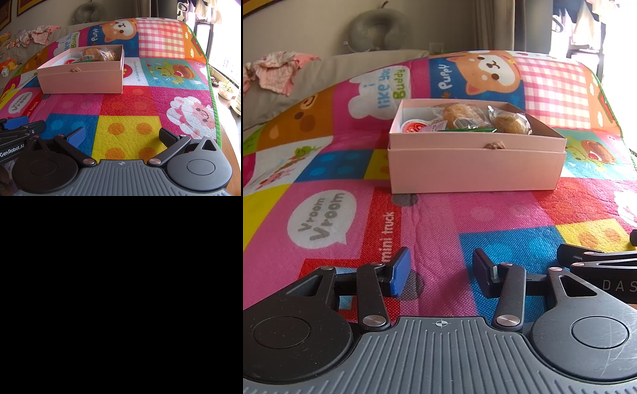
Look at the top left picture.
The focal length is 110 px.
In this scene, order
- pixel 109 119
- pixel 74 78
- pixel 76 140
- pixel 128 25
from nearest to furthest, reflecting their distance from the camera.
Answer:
pixel 76 140 < pixel 109 119 < pixel 74 78 < pixel 128 25

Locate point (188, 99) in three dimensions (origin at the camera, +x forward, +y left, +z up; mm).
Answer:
(226, -148, 9)

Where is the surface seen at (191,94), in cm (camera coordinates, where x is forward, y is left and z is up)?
(24.3, -17.2, 2.2)

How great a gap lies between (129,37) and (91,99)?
30.2 centimetres

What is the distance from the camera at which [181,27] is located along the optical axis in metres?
0.364

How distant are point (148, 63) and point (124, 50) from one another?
101 mm

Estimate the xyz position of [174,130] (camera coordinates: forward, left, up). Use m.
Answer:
(0.161, -0.081, -0.043)

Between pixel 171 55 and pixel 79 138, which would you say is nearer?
pixel 79 138

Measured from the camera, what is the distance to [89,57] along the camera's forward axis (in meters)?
0.284

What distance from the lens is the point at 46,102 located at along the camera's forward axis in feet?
0.684

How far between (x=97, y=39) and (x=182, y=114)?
38.9 centimetres

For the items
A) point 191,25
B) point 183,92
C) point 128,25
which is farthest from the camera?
point 191,25

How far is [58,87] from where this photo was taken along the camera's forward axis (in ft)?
0.722

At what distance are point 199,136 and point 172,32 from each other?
1.372ft

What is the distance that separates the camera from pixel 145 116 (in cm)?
18.5

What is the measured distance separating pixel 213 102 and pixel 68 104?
0.337m

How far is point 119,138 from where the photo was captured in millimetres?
152

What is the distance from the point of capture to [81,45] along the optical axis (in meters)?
0.387

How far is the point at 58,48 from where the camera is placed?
391mm

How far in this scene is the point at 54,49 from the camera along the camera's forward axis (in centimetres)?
39.2

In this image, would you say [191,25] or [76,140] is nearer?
[76,140]

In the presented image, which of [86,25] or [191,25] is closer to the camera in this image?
[86,25]

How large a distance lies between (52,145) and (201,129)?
21.3 centimetres
